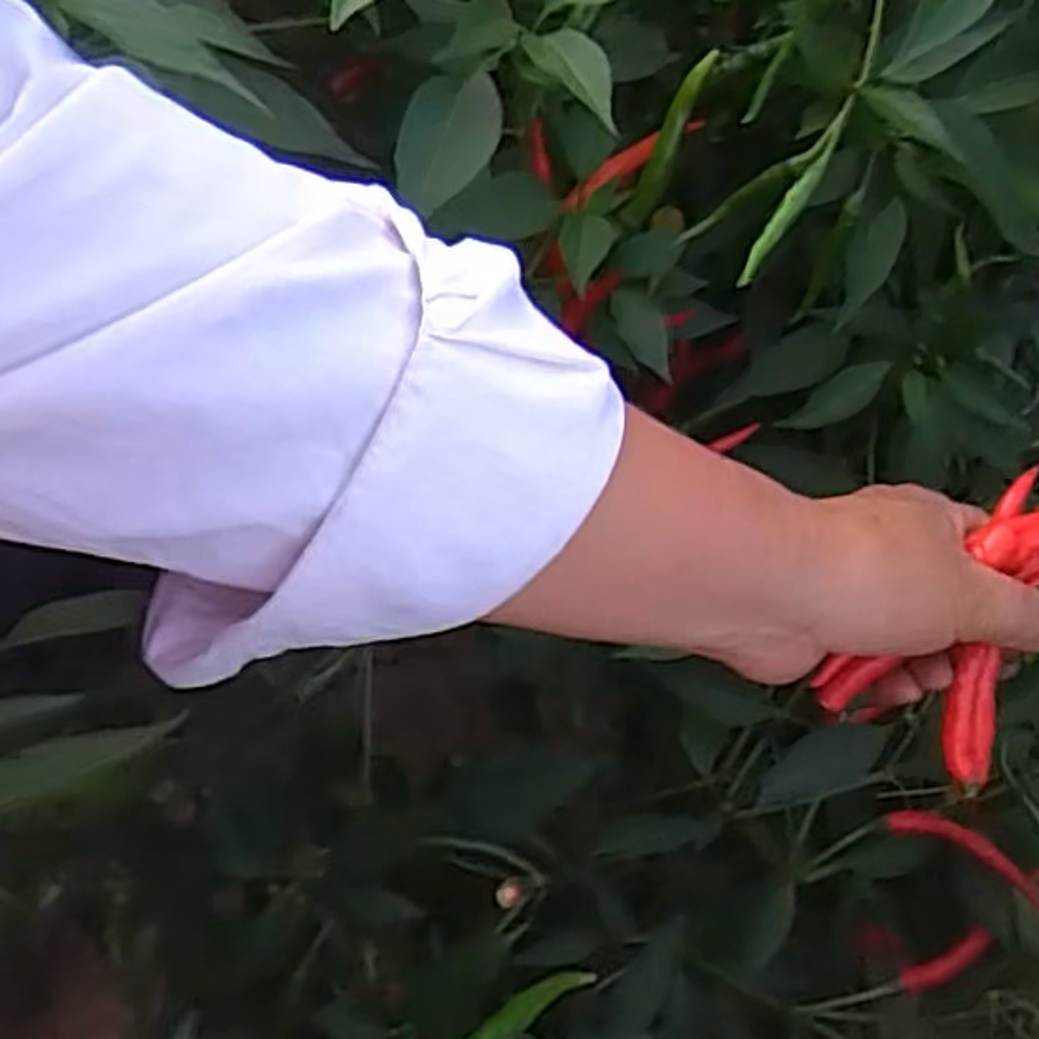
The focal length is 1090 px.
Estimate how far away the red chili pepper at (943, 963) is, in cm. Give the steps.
Edges: (903, 989), (991, 937)
Real span ≈ 4.5 cm
Span in pixels = √((991 - 903)² + (989 - 937)²) = 102 px
Distance = focal length · real span / span in pixels = 1090 · 4.5 / 102 = 48.1 cm
